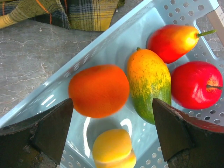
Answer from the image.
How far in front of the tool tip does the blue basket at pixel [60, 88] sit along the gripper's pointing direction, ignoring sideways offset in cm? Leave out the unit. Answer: 4.3
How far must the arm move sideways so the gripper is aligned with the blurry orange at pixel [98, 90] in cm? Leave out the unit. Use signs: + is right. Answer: -1.4
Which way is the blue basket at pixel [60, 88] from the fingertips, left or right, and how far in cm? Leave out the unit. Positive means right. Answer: -7.7
